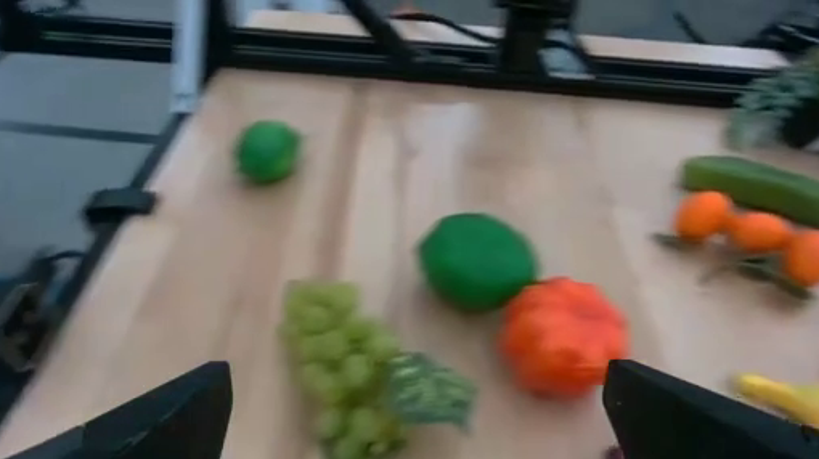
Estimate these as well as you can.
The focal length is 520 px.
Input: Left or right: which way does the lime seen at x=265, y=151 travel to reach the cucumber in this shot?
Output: Right.
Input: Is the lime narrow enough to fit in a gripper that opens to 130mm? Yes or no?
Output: Yes.
